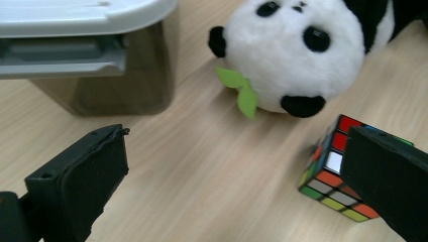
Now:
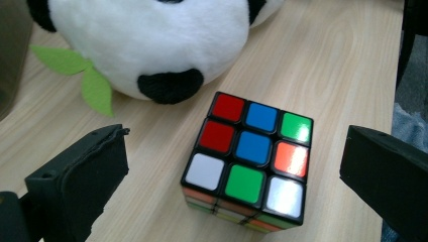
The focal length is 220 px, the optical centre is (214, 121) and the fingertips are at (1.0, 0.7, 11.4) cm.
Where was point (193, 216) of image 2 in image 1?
[302, 200]
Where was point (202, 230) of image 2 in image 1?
[309, 211]
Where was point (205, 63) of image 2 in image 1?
[328, 93]
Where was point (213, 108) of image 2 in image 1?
[339, 124]
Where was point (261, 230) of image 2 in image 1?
[355, 218]
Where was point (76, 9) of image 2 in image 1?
[256, 50]
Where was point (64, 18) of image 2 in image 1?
[240, 53]
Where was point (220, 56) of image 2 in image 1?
[338, 90]
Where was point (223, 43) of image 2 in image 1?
[343, 81]
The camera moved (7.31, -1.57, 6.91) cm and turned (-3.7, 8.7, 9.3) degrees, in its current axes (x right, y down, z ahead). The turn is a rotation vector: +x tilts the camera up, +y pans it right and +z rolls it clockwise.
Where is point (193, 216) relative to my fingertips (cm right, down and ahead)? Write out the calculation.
In image 1: (302, 200)
Lens distortion: small
With the camera's turn undone = (302, 200) rotated by (3.7, -8.7, -9.3) degrees = (274, 169)
Disparity in x = 274 − 193 = 81 px
Pixels from centre = 274 − 214 = 60 px
Depth = (focal length × move right − pixels from centre × move ahead) ÷ disparity = (220 × 7.31 − 60 × 6.91) ÷ 81 = (1608.2 − 414.6) ÷ 81 = 1193.6 ÷ 81 = 14.7 cm
Right of the camera = (x − centre x) × depth ÷ focal length = (193 − 214) × 14.7 ÷ 220 = -1.4 cm
Down from the camera = (y − centre y) × depth ÷ focal length = (216 − 121) × 14.7 ÷ 220 = 6.3 cm
From the fingertips = (right, down, depth) − fingertips = (-1.4, 6.3, 14.7) − (1.0, 0.7, 11.4) = (-2.4, 5.6, 3.3) cm
Would closing now pinch that exact spot? no
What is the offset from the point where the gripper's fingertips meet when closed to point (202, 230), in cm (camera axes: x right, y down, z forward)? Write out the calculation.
In image 1: (309, 211)
Lens distortion: small
With the camera's turn undone = (309, 211) rotated by (3.7, -8.7, -9.3) degrees = (281, 178)
Disparity in x = 281 − 202 = 79 px
Pixels from centre = 281 − 214 = 67 px
Depth = (focal length × move right − pixels from centre × move ahead) ÷ disparity = (220 × 7.31 − 67 × 6.91) ÷ 79 = (1608.2 − 462.97) ÷ 79 = 1145.23 ÷ 79 = 14.5 cm
Right of the camera = (x − centre x) × depth ÷ focal length = (202 − 214) × 14.5 ÷ 220 = -0.8 cm
Down from the camera = (y − centre y) × depth ÷ focal length = (230 − 121) × 14.5 ÷ 220 = 7.2 cm
From the fingertips = (right, down, depth) − fingertips = (-0.8, 7.2, 14.5) − (1.0, 0.7, 11.4) = (-1.8, 6.5, 3.1) cm
Would closing now pinch that exact spot? no
